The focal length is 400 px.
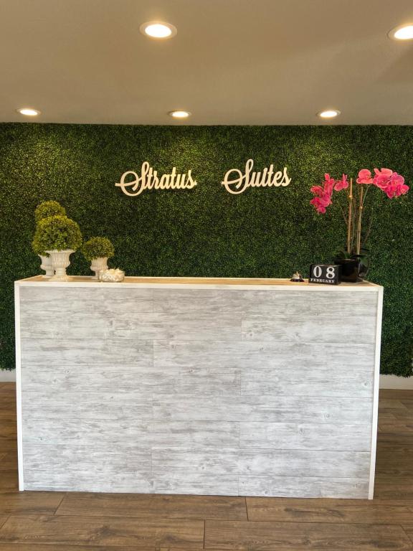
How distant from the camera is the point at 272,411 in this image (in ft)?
7.51

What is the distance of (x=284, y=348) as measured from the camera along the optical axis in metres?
2.27

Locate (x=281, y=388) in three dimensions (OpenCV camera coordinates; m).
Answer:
(0.43, 0.64, 2.28)

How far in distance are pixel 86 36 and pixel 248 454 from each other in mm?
2525

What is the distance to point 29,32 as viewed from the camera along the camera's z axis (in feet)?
7.18

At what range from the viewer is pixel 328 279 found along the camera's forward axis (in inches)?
89.7

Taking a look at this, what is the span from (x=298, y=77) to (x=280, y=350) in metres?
1.85

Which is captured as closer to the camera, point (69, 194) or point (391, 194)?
point (391, 194)

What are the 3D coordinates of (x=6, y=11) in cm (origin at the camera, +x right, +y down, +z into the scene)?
(-99, -131, 198)

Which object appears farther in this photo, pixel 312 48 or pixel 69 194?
pixel 69 194

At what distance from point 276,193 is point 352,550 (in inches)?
117

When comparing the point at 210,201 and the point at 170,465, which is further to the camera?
the point at 210,201

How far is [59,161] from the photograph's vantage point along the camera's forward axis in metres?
4.01

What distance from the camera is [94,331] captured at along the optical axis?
2.29 metres

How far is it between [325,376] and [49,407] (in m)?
1.60

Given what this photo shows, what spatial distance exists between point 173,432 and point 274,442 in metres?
0.58

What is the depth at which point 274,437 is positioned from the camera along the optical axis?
2295 millimetres

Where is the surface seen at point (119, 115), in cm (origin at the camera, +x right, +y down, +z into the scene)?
(-79, -145, 364)

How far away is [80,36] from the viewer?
2225mm

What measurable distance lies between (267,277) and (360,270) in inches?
66.6

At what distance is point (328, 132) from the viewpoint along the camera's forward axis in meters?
3.92
